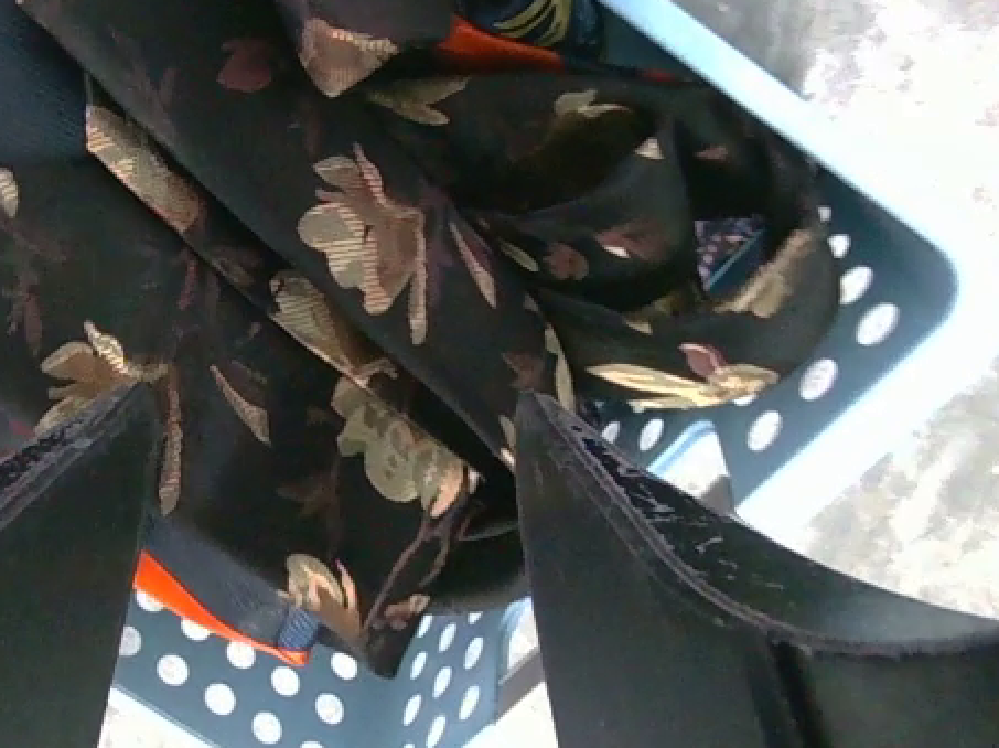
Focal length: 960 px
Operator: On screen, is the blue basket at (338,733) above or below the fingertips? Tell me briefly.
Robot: The blue basket at (338,733) appears below the fingertips in the image.
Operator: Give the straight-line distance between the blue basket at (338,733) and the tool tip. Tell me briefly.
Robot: Roughly 0.155 m.
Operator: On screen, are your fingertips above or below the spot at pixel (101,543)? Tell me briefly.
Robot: In the image, the fingertips are above the spot at pixel (101,543).
